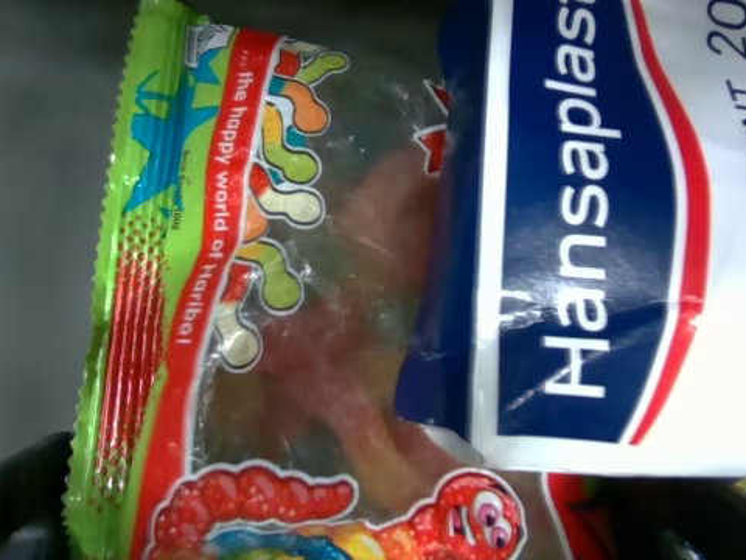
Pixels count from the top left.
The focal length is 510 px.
How should I move — left/right, up/down — so the gripper aims at the glossy candy bag located at (261,154)?
A: left by 1.5 cm, then up by 5.2 cm B: left by 1.5 cm, then down by 5.2 cm
Answer: A
How far must the jaws travel forward to reach the level of the glossy candy bag located at (261,154)?
A: 4.6 cm B: 2.3 cm C: 0.6 cm D: 1.1 cm
Answer: B
